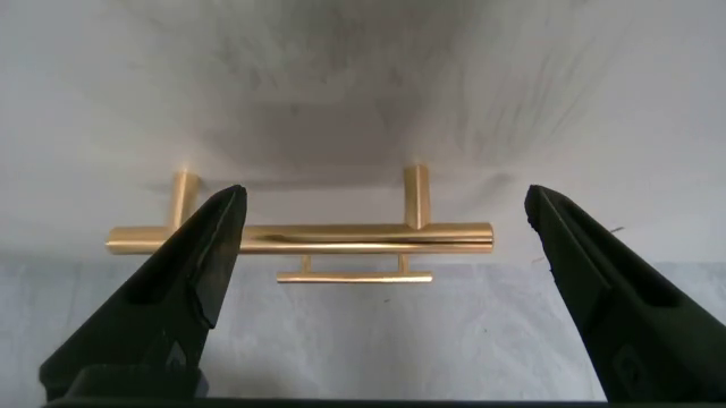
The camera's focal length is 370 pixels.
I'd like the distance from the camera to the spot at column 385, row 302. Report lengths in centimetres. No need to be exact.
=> I'd say 51 centimetres.
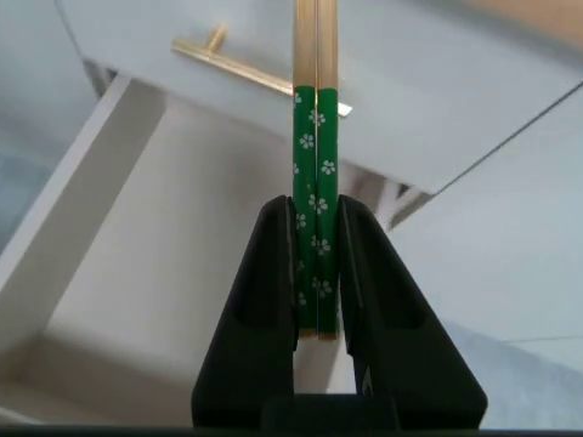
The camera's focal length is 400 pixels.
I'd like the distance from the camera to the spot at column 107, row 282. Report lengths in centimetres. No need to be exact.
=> I'd say 53 centimetres.
